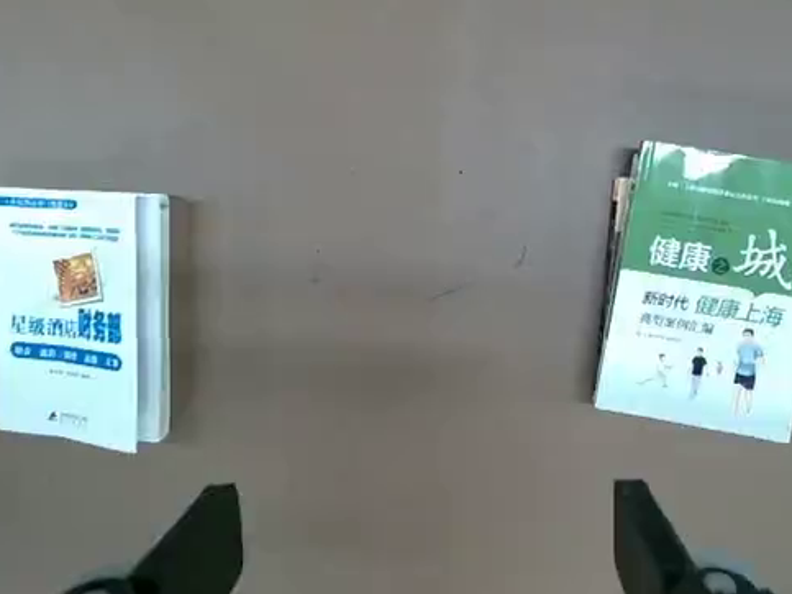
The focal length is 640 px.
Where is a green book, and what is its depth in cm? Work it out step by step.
Location: (715, 287)
Edge pixels: (683, 424), (734, 154)
Size in pixels = √((734 - 683)² + (424 - 154)²) = 275 px
Actual size ≈ 24.4 cm
Depth = focal length · actual size / size in pixels = 640 · 24.4 / 275 = 56.8 cm
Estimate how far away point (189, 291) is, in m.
0.618
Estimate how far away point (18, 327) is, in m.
0.596
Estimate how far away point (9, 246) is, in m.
0.592
